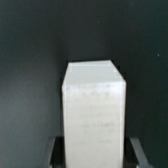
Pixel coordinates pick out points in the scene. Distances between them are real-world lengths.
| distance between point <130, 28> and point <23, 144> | 97 millimeters |
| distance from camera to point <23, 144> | 98 millimeters |
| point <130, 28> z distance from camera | 84 millimeters |
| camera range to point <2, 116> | 88 millimeters |
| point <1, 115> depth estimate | 88 millimeters |
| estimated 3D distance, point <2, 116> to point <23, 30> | 42 millimeters |
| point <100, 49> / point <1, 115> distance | 78 millimeters |
